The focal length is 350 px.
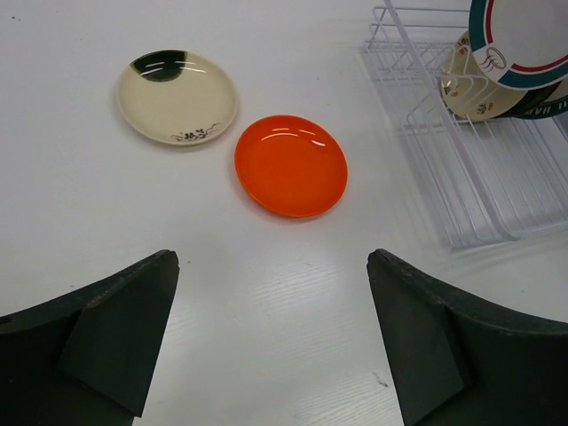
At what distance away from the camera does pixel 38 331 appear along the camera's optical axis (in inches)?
2.69

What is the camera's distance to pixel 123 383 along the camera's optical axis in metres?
0.102

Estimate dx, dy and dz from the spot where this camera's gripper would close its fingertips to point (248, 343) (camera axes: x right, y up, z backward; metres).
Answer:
(-0.034, -0.116, -0.215)

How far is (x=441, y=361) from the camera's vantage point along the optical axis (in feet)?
0.269

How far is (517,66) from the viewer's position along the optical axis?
1.494ft

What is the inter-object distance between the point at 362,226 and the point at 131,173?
0.956ft

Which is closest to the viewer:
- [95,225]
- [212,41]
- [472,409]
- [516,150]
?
[472,409]

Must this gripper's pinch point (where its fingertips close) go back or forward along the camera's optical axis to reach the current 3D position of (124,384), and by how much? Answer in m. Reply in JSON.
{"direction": "back", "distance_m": 0.047}

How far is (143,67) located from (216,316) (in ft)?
1.085

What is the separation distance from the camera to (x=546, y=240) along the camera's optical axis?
532mm

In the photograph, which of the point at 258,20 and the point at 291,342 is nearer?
the point at 291,342

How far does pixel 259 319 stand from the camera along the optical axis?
378mm

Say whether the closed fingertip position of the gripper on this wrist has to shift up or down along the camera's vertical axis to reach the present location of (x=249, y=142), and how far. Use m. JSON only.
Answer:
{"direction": "up", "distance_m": 0.114}

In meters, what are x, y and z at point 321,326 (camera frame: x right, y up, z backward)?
(0.040, -0.122, -0.392)

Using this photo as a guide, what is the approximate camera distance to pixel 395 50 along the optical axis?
24.11 inches

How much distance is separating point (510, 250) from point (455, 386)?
0.522 meters

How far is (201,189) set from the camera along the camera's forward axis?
417 mm

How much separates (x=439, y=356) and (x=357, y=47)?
0.607 metres

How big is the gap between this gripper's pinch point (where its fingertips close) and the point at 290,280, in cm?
26.0

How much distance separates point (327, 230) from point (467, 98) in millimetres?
322

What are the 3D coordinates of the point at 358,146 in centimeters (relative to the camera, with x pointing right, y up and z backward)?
(10.4, 10.4, -50.5)

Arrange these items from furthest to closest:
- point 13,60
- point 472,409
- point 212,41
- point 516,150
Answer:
point 516,150, point 212,41, point 13,60, point 472,409

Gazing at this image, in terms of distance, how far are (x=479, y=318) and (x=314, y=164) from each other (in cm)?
40.4

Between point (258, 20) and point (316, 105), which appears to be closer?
point (316, 105)

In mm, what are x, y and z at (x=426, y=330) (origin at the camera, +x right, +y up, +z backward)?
(37, -30, -91)

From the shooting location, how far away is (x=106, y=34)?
467 mm

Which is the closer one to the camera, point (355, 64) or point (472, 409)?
point (472, 409)
